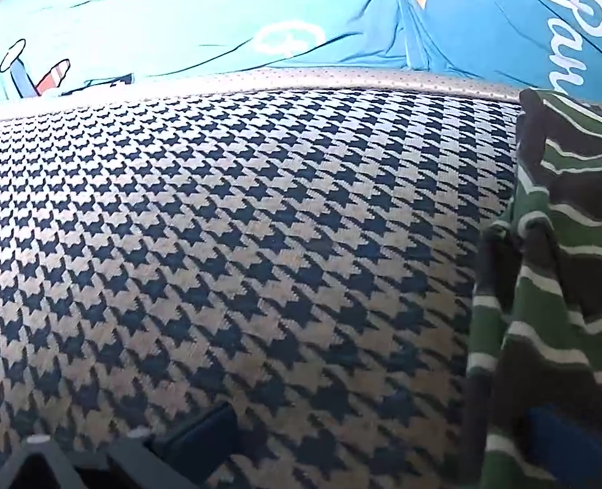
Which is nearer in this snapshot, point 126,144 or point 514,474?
point 514,474

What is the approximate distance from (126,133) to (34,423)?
0.285 meters

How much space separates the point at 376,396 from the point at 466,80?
1.131 feet

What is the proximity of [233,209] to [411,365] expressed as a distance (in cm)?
14.6

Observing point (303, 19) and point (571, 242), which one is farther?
point (303, 19)

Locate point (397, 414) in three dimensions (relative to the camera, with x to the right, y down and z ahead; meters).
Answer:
(0.032, 0.058, 0.147)

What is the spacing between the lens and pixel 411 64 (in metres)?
0.418

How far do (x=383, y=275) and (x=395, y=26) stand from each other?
1.016 ft

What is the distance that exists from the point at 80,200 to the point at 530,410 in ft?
0.995

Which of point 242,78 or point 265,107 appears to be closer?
point 265,107

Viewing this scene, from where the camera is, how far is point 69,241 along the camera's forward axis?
0.261m

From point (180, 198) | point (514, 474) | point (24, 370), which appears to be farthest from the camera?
point (180, 198)

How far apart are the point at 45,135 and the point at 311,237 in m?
0.353

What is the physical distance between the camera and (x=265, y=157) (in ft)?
1.011

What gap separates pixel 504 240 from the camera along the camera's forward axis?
202 mm

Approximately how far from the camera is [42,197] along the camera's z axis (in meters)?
0.313

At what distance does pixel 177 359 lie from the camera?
18.0 centimetres

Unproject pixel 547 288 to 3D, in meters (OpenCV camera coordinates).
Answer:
(0.095, 0.016, 0.159)

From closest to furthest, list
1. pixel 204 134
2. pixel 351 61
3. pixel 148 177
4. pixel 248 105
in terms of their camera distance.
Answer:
pixel 148 177, pixel 204 134, pixel 248 105, pixel 351 61

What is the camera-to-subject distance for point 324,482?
0.129m

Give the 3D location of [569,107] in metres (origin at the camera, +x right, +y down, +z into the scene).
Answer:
(0.199, -0.112, 0.296)

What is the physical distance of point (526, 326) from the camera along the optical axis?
5.81 inches

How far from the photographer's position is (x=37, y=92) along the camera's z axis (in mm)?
537
